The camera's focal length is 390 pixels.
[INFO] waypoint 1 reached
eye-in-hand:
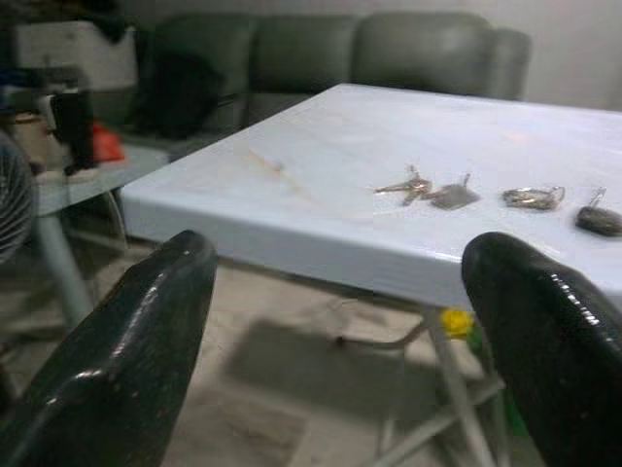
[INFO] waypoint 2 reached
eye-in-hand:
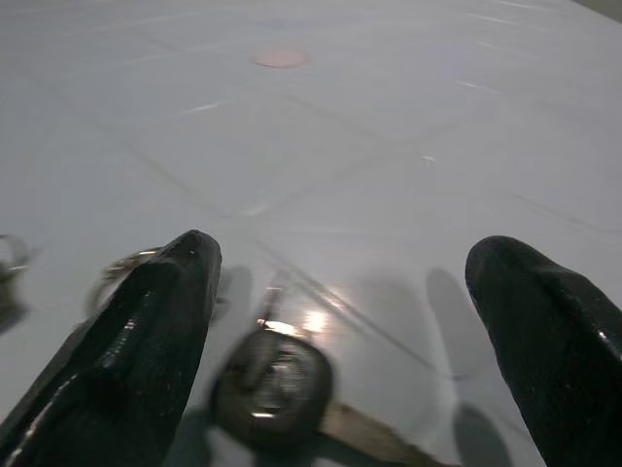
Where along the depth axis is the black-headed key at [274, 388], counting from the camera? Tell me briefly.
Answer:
It's about 9.7 centimeters away.
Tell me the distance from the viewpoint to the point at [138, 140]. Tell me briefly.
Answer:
I'd estimate 20.2 centimeters.
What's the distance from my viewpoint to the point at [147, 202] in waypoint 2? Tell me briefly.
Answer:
16.3 centimeters from the camera.
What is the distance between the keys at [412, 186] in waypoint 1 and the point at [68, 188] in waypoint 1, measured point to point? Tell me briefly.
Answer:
About 101.9 centimeters.
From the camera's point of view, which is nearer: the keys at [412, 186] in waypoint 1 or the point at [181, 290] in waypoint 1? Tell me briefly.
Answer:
The point at [181, 290] in waypoint 1.
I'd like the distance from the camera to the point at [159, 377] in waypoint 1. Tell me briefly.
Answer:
I'd say 6.6 centimeters.
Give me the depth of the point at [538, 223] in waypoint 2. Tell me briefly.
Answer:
I'd say 15.8 centimeters.
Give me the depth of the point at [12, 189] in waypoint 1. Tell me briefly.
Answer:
I'd say 51.9 centimeters.
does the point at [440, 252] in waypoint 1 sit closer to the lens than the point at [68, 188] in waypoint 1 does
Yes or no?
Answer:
Yes.
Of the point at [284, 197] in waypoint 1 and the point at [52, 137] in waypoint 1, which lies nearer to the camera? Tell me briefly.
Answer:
Going with the point at [284, 197] in waypoint 1.
